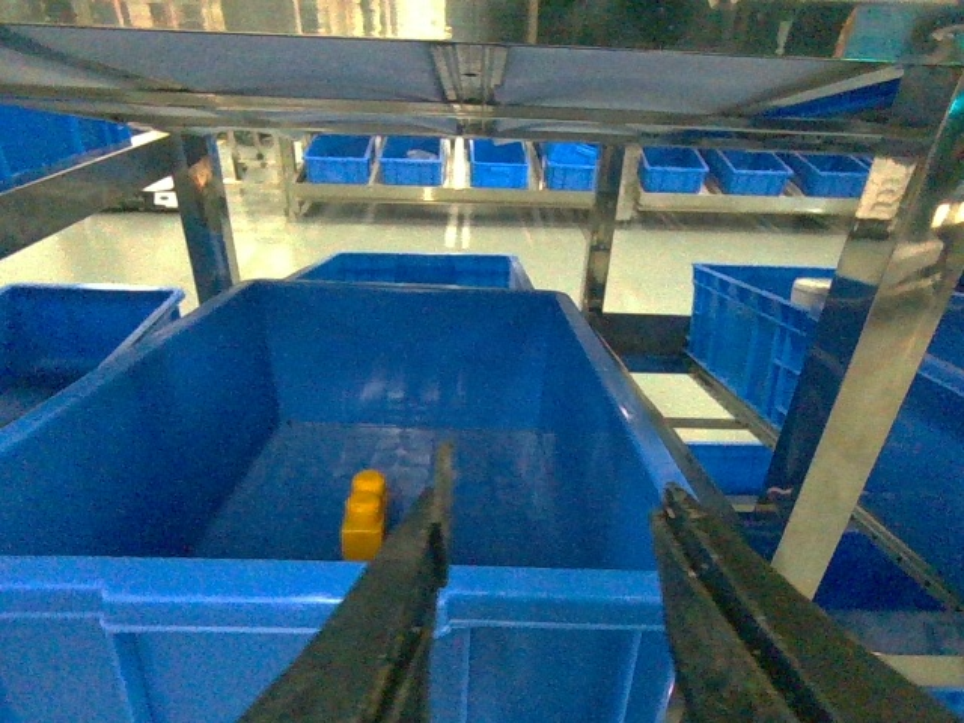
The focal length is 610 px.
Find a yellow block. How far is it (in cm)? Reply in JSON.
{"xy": [365, 517], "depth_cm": 46.8}
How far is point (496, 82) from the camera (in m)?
0.39
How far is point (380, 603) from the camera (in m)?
0.07
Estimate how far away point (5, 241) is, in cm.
60.2
